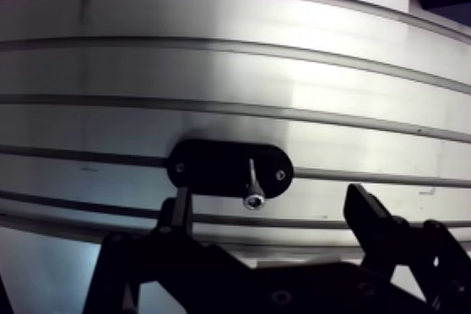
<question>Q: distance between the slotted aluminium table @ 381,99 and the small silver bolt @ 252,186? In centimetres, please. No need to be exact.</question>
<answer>About 14 centimetres.</answer>
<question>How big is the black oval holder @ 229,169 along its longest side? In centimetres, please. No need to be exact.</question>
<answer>About 11 centimetres.</answer>
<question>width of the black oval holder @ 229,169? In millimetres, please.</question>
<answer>About 44 millimetres.</answer>
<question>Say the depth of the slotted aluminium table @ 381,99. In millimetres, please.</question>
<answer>About 251 millimetres.</answer>
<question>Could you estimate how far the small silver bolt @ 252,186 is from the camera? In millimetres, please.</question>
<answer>About 231 millimetres.</answer>
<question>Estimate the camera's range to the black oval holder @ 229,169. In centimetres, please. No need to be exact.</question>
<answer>About 26 centimetres.</answer>
